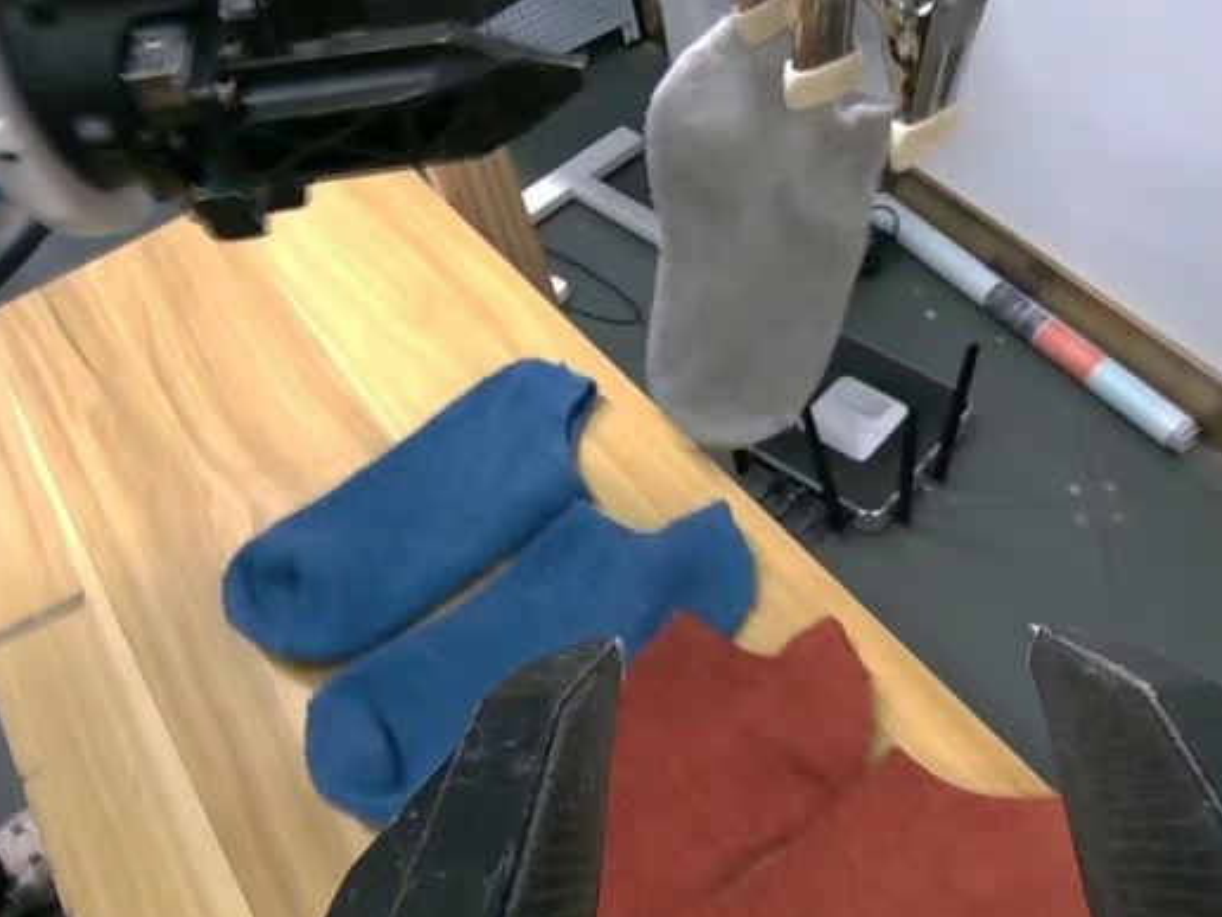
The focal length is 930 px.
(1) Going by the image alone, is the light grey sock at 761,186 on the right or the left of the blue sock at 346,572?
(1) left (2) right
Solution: (2)
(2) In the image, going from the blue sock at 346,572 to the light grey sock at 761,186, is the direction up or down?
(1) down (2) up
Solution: (2)
